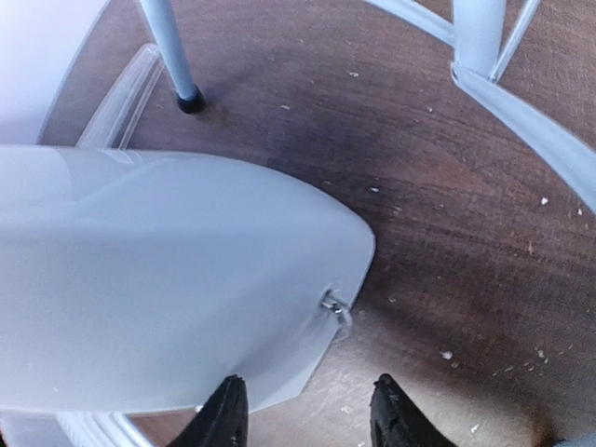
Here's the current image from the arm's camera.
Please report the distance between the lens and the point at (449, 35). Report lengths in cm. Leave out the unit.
11.1
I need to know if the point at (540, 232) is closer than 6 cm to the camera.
nope
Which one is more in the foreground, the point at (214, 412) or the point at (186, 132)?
point at (214, 412)
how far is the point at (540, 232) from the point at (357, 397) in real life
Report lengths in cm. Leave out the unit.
12.6
